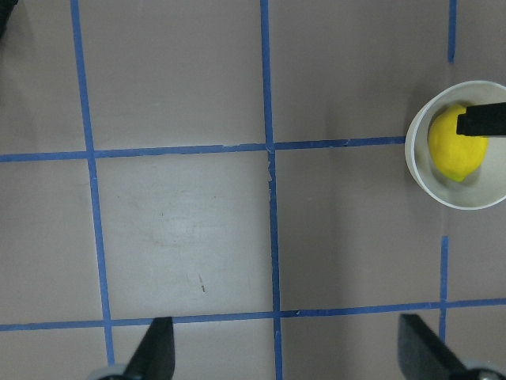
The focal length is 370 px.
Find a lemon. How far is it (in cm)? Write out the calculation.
Position in the image: (457, 154)
Edges: (435, 119), (476, 168)
Apparent size = sqrt((476 - 435)**2 + (168 - 119)**2) = 64 px
Real size ~ 7.8 cm
Depth = focal length * real size / apparent size = 370 * 7.8 / 64 = 45.1 cm
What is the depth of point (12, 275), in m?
0.507
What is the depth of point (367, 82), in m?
0.483
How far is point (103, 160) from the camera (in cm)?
48.8
